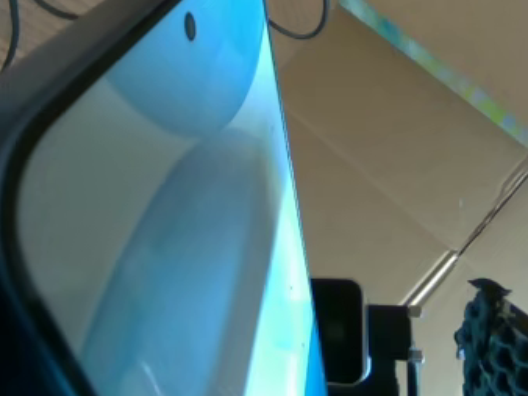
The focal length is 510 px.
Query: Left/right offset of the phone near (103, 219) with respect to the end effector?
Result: Left 0.5 inches.
